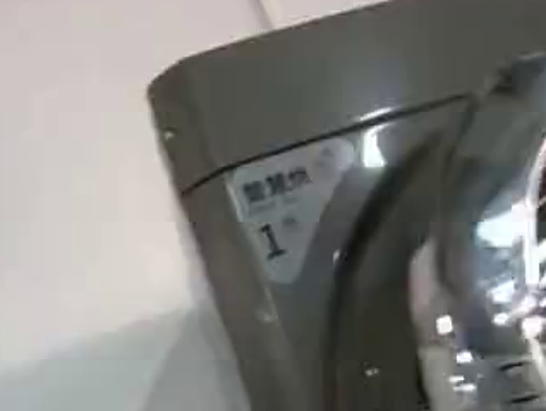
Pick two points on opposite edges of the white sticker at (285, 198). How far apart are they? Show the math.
Actual size ≈ 9.0 cm
Edges: (233, 172), (321, 216)
Apparent size = √((321 - 233)² + (216 - 172)²) = 98 px
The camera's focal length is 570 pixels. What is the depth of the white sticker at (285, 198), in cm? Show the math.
Depth = focal length × actual size / apparent size = 570 × 9.0 / 98 = 52.3 cm
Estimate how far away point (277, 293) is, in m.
0.49
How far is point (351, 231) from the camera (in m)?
0.52
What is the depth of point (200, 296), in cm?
127.9
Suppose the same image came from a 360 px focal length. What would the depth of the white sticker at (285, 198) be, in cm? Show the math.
Depth = focal length × actual size / apparent size = 360 × 9.0 / 98 = 33.1 cm
